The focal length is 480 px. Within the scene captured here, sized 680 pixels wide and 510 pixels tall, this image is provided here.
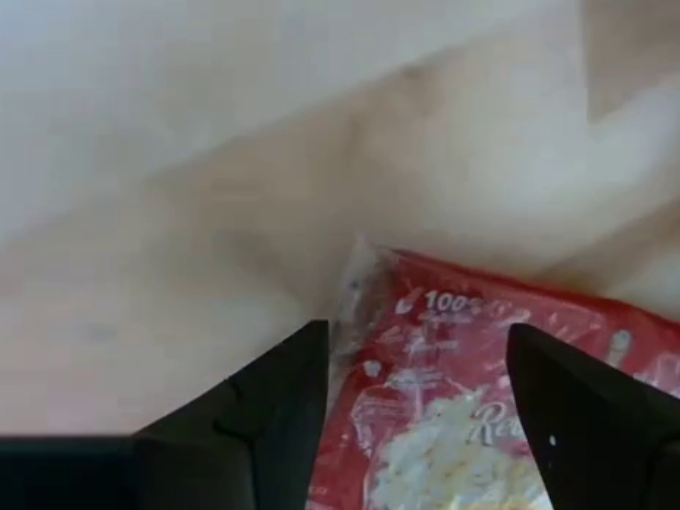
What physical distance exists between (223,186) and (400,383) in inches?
2.62

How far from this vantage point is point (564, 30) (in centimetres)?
11.0

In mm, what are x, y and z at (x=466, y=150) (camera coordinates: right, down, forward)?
(32, -26, 117)

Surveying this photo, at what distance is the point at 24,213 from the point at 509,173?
0.110 meters

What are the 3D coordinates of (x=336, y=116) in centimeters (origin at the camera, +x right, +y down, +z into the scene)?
(-0.1, -3.0, 10.5)

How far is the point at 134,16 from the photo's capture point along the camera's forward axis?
0.088 m

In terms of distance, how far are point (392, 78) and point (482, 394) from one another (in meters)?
0.087

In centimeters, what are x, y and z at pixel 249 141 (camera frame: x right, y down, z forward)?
(-1.9, -2.4, 10.2)

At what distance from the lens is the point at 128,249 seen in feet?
0.347

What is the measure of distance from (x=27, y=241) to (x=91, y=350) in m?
0.029

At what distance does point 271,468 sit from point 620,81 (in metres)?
0.124

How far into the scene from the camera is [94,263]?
0.105m

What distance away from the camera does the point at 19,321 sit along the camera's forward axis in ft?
0.349

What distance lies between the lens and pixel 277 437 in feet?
0.232

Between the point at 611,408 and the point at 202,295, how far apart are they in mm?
88

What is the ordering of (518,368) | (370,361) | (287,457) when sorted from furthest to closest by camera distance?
(370,361) → (518,368) → (287,457)

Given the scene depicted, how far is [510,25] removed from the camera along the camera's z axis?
0.106 m

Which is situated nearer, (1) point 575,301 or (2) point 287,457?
(2) point 287,457

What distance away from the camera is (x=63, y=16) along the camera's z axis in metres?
0.085

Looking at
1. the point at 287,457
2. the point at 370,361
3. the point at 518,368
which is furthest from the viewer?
the point at 370,361

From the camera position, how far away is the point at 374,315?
121mm

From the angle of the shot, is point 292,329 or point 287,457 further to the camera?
point 292,329
